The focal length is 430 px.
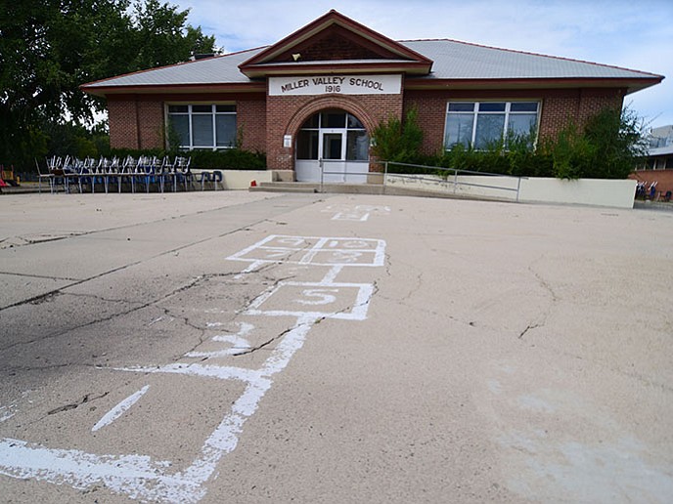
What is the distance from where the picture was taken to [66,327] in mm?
3370

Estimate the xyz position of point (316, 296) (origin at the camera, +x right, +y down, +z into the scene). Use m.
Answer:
(-0.20, 0.44, 4.24)

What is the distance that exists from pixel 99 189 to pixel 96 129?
9.67 metres

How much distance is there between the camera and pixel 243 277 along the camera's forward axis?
15.8 ft

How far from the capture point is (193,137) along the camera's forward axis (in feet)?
69.4

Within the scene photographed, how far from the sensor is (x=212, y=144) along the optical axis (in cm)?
2106

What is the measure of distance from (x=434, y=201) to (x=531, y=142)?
6.06 meters

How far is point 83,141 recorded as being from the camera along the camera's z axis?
6029cm

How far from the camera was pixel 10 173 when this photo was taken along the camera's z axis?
144 ft

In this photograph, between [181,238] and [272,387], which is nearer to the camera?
[272,387]

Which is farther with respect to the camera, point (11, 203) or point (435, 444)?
point (11, 203)

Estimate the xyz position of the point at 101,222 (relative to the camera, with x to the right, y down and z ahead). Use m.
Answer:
(-4.71, -0.60, 8.57)

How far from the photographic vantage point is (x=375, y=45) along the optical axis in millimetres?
17932

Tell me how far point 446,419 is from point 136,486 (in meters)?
1.49

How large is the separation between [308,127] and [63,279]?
16791 mm

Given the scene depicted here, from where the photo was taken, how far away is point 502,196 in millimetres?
16256

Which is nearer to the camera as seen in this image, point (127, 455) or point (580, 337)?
point (127, 455)

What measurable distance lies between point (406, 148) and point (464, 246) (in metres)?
11.7

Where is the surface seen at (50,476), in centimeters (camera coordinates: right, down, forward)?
(-122, 96, 183)

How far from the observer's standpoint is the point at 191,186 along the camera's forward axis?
61.4ft

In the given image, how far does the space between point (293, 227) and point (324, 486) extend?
6.69 m

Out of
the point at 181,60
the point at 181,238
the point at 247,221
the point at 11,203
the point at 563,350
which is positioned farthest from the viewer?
the point at 181,60

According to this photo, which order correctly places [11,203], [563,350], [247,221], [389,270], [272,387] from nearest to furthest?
[272,387] < [563,350] < [389,270] < [247,221] < [11,203]
